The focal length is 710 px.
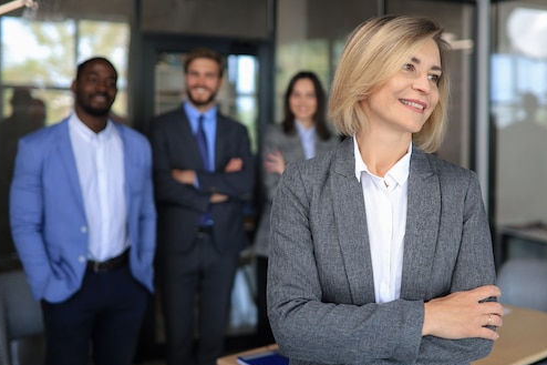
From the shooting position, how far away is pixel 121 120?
519 cm

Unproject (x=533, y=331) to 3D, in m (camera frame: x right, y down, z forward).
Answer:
(1.15, 0.66, 3.15)

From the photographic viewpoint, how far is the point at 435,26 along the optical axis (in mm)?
1757

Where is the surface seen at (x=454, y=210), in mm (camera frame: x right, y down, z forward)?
(442, 68, 1737)

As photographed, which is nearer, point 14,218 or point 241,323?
point 14,218

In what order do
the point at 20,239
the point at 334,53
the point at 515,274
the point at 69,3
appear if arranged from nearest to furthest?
the point at 20,239, the point at 515,274, the point at 69,3, the point at 334,53

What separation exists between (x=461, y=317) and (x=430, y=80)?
569mm

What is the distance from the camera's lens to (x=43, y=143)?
3.48 m

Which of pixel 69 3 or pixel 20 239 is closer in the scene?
pixel 20 239

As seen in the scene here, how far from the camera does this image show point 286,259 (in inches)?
67.4

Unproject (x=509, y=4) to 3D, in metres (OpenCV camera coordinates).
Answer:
(2.07, -1.55, 6.24)

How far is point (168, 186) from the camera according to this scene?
413cm

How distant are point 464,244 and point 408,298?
0.20 metres

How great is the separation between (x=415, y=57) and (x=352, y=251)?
0.48m

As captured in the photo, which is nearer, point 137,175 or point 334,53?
point 137,175

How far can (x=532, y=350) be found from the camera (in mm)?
2845

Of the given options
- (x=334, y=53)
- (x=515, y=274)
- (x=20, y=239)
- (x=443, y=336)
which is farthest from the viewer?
(x=334, y=53)

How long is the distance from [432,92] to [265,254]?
3100 millimetres

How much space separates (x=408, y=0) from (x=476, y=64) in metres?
0.92

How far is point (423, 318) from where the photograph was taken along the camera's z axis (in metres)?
1.57

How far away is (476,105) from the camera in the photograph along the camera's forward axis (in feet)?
21.5

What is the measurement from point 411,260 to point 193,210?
2.61 metres

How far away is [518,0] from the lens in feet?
20.1
